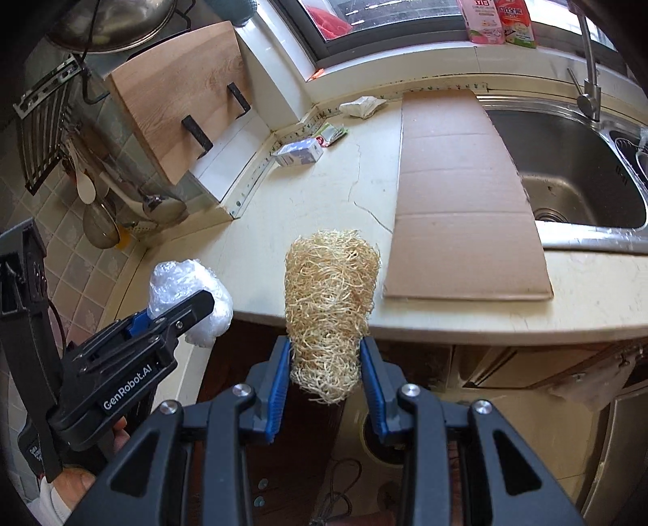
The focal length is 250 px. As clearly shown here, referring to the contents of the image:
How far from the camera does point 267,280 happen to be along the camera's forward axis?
1.042 ft

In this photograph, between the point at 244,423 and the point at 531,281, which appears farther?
the point at 531,281

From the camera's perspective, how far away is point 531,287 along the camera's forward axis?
0.520 feet

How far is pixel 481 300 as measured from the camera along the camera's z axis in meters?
0.182

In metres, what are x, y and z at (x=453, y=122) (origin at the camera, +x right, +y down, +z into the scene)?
(0.213, -0.257, 0.312)

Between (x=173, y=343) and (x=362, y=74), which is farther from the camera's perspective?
(x=362, y=74)

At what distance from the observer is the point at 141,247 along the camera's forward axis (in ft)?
2.234

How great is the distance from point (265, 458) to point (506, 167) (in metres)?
0.720

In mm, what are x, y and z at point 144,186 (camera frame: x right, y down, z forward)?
(-386, -195, 403)

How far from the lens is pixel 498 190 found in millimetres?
218

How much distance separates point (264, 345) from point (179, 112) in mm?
459

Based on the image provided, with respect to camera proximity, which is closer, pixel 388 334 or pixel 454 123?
pixel 388 334

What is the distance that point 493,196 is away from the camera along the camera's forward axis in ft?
0.714

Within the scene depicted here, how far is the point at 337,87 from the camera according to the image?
0.483m

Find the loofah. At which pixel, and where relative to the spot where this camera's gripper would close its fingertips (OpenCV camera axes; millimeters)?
(330, 299), offset (1, -27, -20)

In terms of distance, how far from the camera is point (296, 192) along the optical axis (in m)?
0.400

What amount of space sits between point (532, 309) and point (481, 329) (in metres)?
0.053

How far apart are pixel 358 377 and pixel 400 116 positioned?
0.491 m
